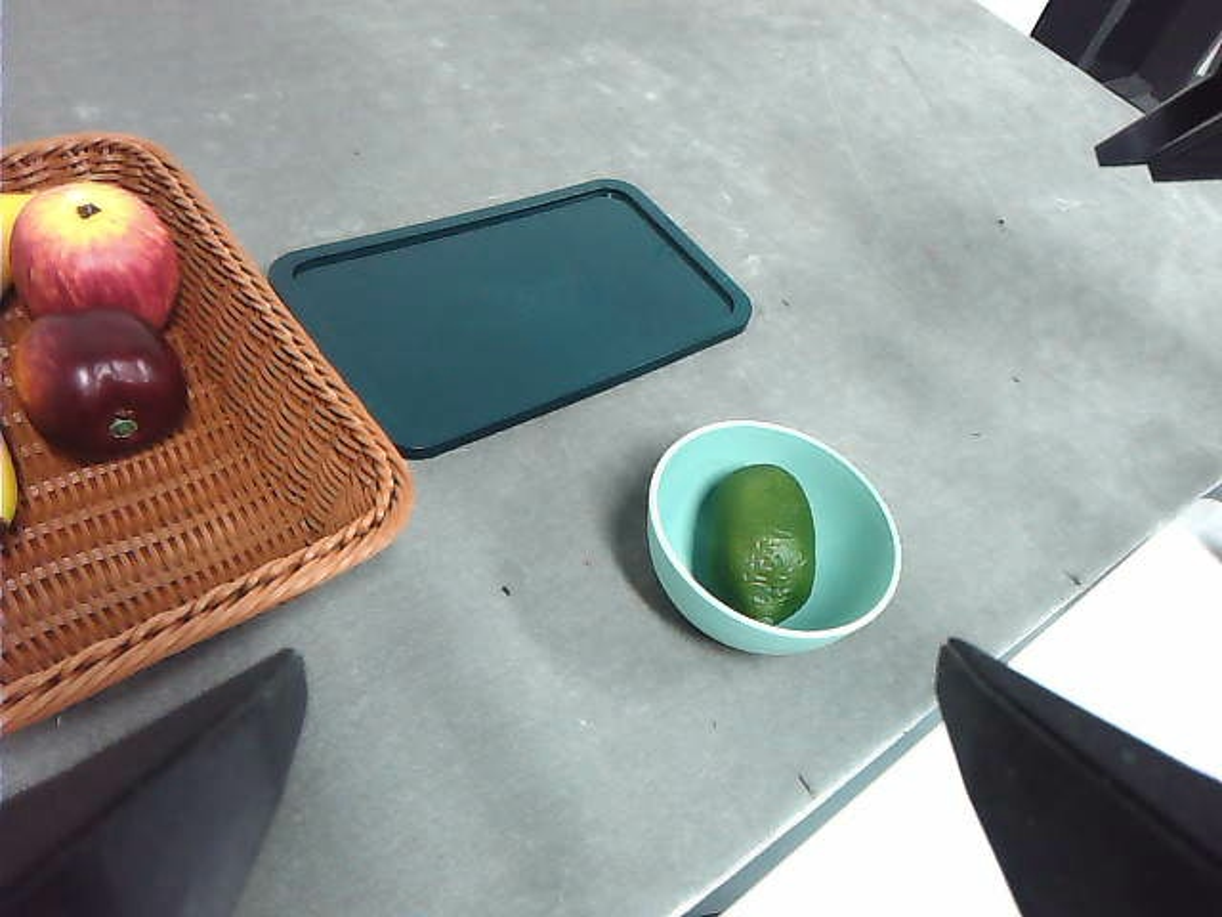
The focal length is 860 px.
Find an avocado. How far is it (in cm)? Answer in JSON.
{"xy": [764, 541], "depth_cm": 39.7}
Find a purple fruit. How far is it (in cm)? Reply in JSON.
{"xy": [102, 379], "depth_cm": 35.6}
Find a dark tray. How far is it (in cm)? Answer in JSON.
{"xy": [506, 308], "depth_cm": 51.8}
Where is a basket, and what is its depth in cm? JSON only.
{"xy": [251, 497], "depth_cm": 39.4}
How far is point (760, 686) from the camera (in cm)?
40.3
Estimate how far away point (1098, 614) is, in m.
0.478
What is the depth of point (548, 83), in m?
0.692
